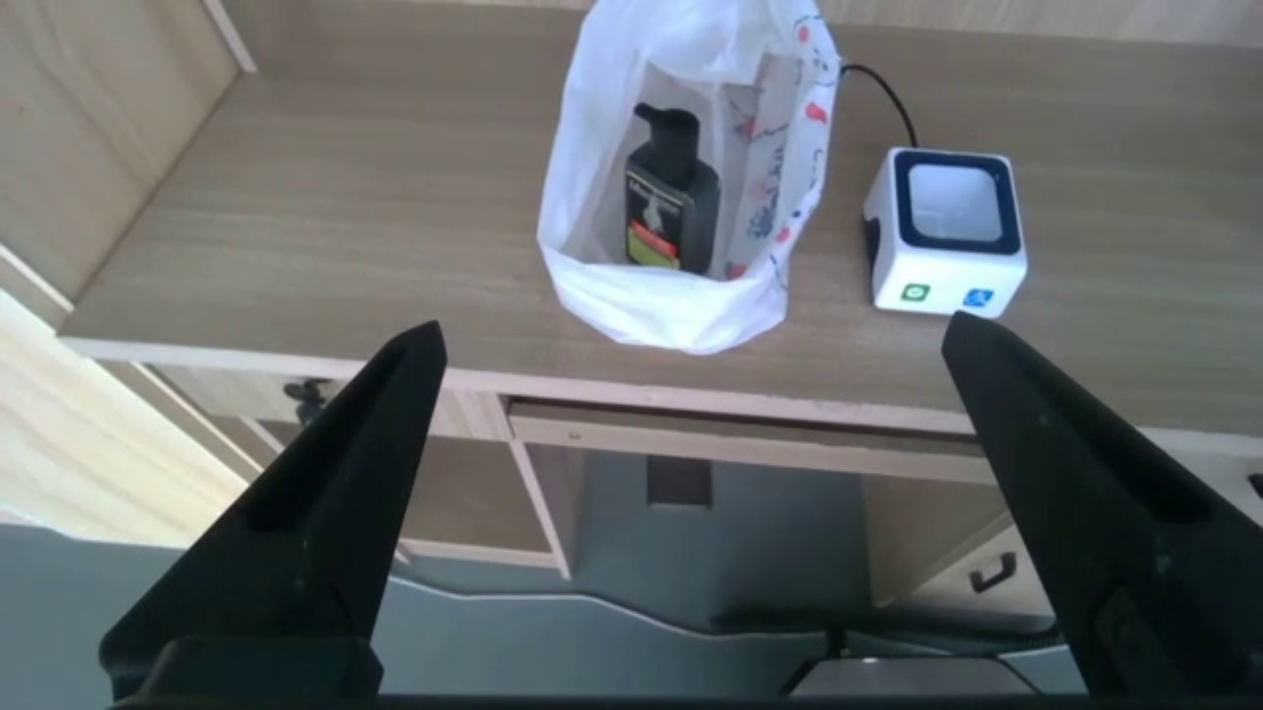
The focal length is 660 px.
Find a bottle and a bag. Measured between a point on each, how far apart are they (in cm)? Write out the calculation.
Bottle: at (673, 180), depth ≈ 40.9 cm
Bag: at (735, 60), depth ≈ 56.7 cm
Gap across the image ≈ 16.5 cm
Depth gap = 56.7 - 40.9 = 15.8 cm
Straight-line distance = sqrt(gap across the image^2 + depth gap^2) = sqrt(16.5^2 + 15.8^2) = 22.8 cm
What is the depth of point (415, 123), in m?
0.592
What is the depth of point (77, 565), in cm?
110.9
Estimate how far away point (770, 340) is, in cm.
46.1
